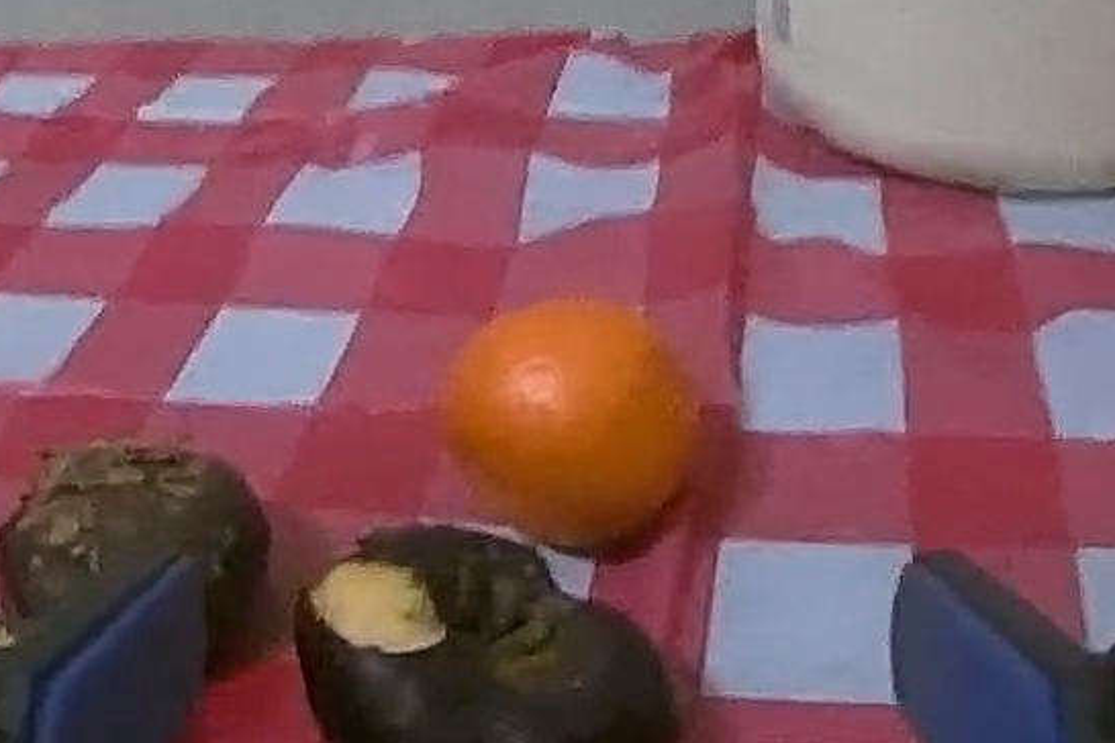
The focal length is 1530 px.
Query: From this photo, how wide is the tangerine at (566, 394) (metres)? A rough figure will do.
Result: 0.03 metres
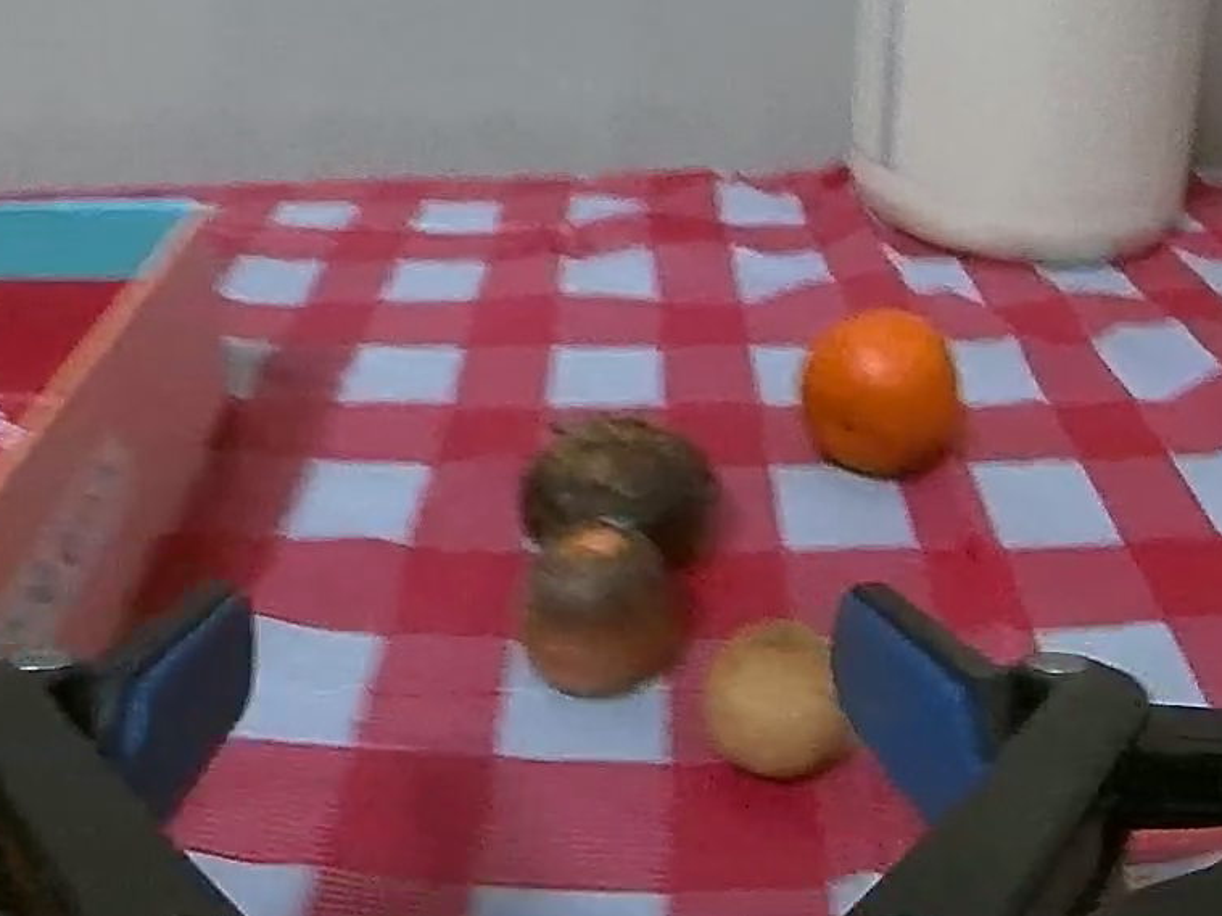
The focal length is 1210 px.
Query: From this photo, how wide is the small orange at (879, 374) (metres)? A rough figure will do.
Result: 0.04 metres
